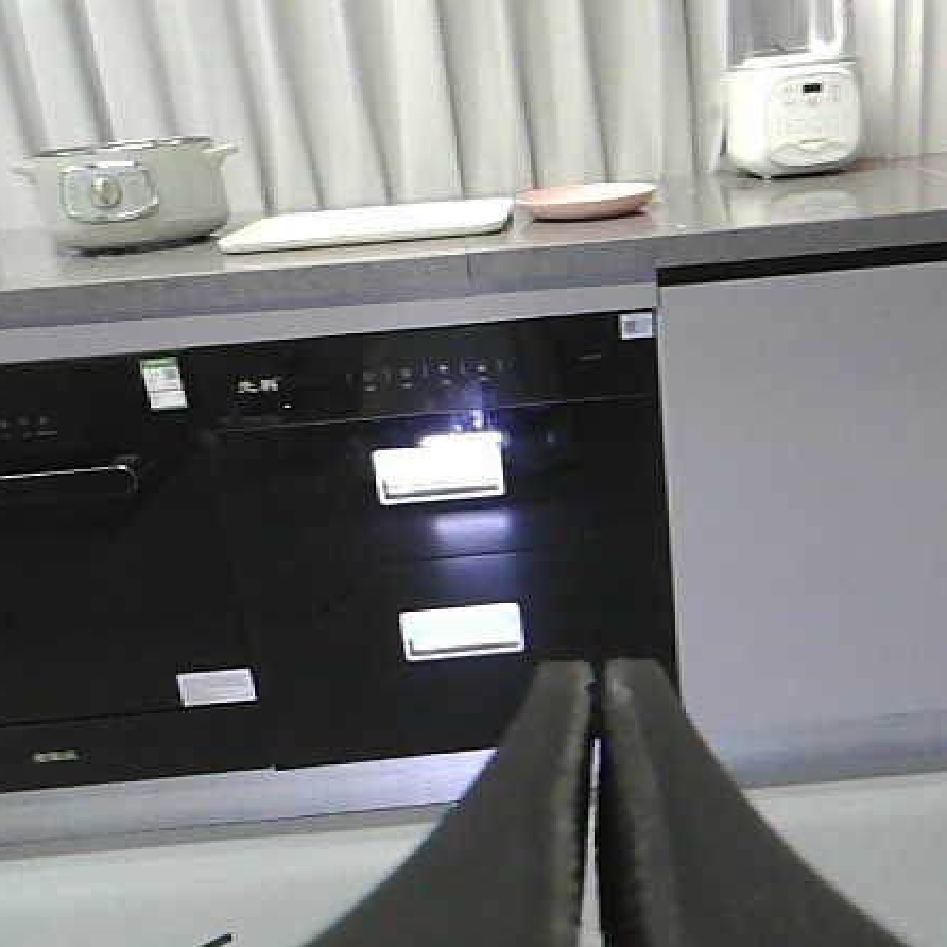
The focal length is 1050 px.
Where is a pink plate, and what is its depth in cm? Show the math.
Location: (597, 200)
Opposite edges: (523, 206), (650, 195)
Size in the image = √((650 - 523)² + (206 - 195)²) = 127 px
True size ≈ 17.3 cm
Distance = focal length · true size / size in the image = 1050 · 17.3 / 127 = 143.0 cm
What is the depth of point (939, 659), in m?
1.519
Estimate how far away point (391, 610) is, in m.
1.453
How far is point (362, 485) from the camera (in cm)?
138.0
